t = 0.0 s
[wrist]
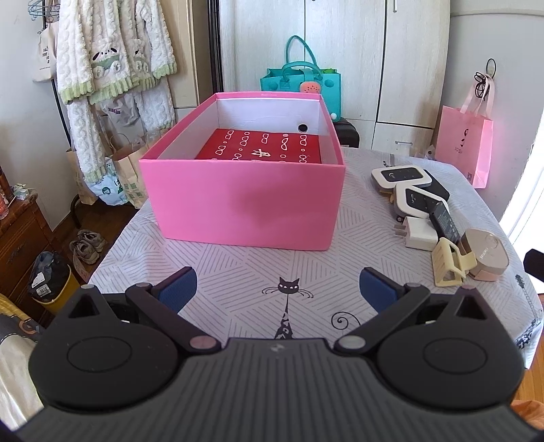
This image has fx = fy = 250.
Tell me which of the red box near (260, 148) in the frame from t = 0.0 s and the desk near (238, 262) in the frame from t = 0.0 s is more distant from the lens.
red box
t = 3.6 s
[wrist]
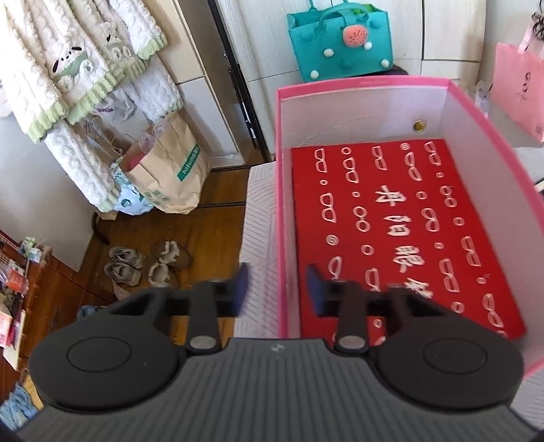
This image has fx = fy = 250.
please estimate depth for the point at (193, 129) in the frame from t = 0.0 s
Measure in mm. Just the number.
363
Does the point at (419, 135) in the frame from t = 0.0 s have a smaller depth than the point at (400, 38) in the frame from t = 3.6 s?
No
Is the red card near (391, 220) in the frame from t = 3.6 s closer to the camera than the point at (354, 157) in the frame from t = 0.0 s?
Yes
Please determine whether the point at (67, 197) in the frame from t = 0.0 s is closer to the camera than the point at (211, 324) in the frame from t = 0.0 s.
No
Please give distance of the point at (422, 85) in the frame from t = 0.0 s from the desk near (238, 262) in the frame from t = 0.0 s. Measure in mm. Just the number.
1205
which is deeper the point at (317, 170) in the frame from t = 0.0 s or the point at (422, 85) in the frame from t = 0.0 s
point at (422, 85) in the frame from t = 0.0 s
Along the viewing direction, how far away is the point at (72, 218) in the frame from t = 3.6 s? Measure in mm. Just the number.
1029
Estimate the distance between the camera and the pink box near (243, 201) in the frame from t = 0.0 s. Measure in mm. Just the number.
247
